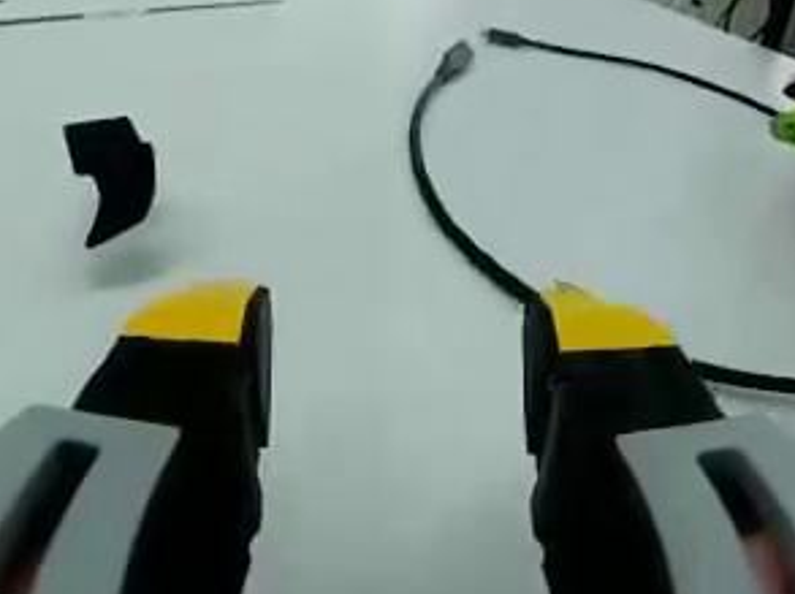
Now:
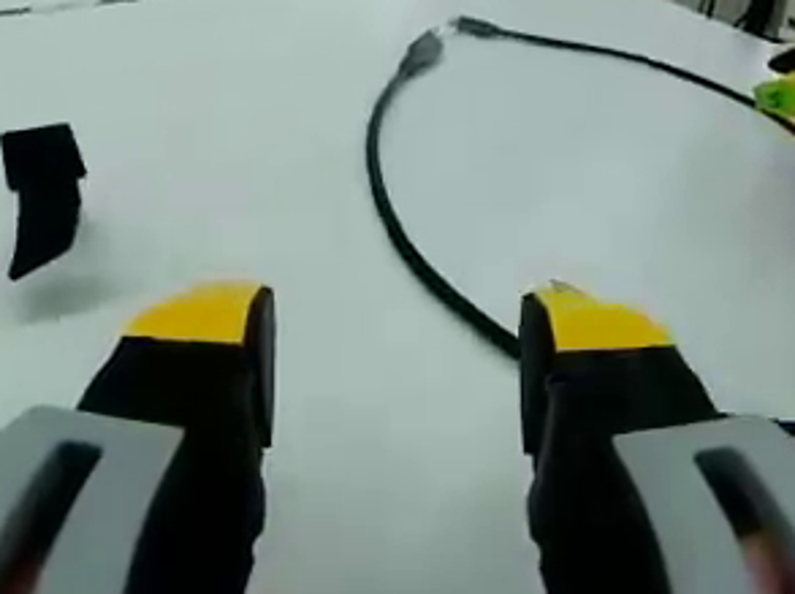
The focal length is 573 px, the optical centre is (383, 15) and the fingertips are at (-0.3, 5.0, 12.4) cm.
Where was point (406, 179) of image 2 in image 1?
[449, 175]
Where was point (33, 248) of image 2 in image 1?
[112, 217]
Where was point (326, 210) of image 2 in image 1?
[367, 204]
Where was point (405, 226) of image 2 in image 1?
[453, 217]
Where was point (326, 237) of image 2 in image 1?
[365, 229]
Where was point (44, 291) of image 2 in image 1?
[120, 258]
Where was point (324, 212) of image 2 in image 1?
[364, 206]
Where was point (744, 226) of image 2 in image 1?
[761, 224]
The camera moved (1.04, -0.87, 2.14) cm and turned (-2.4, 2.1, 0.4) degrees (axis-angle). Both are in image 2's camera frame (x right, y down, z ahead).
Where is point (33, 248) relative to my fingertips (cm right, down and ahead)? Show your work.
In image 1: (112, 217)
Lens distortion: too large to triangulate
Depth by eye ≈ 13.2 cm
Right of the camera ≈ -10.0 cm
Down from the camera ≈ 6.7 cm
From the fingertips = (right, down, depth) - fingertips = (-10.0, 6.7, 13.2) - (-0.3, 5.0, 12.4) = (-9.7, 1.7, 0.8) cm
Would the fingertips close on that exact spot? no
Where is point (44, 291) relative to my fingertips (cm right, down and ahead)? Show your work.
In image 1: (120, 258)
Lens distortion: too large to triangulate
Depth by eye ≈ 14.0 cm
Right of the camera ≈ -10.5 cm
Down from the camera ≈ 8.6 cm
From the fingertips = (right, down, depth) - fingertips = (-10.5, 8.6, 14.0) - (-0.3, 5.0, 12.4) = (-10.2, 3.6, 1.6) cm
Would the fingertips close on that exact spot? no
